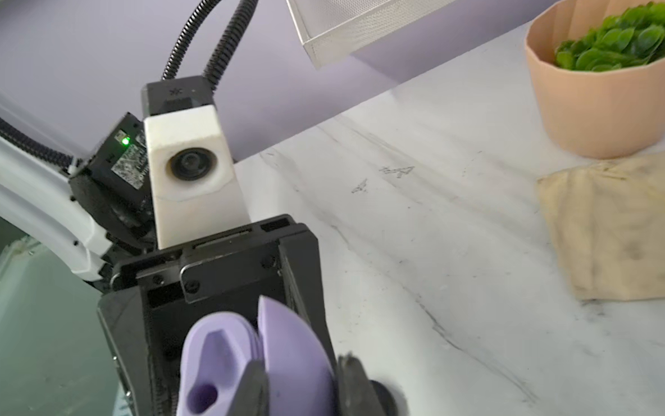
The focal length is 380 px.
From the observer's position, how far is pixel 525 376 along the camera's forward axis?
1.137ft

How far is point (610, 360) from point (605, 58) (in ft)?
0.783

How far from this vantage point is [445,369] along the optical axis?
372mm

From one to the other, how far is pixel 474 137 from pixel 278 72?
32.9cm

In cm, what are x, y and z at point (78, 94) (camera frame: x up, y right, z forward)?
(17.8, -42.9, 58.3)

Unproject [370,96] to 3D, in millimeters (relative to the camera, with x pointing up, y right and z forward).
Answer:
(195, 67, 689)

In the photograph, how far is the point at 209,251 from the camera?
0.637ft

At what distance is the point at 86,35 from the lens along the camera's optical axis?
52.5 centimetres

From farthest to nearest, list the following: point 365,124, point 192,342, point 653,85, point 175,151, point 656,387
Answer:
1. point 365,124
2. point 653,85
3. point 656,387
4. point 175,151
5. point 192,342

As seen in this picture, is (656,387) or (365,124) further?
(365,124)

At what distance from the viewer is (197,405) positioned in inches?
3.99

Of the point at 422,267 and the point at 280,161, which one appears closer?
the point at 422,267

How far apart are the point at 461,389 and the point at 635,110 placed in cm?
28.4

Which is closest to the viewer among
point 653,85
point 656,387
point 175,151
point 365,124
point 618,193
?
point 175,151

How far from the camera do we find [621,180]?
0.398 m

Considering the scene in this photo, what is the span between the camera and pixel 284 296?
0.214m

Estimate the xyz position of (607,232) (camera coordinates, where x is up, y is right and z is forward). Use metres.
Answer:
(-0.018, 0.253, 0.381)

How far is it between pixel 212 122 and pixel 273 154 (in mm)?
516

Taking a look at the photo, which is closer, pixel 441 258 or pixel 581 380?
pixel 581 380

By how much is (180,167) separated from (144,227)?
0.382 ft

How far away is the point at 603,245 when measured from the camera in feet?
1.233

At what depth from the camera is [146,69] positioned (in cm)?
57.5

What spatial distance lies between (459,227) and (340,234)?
14.5 cm
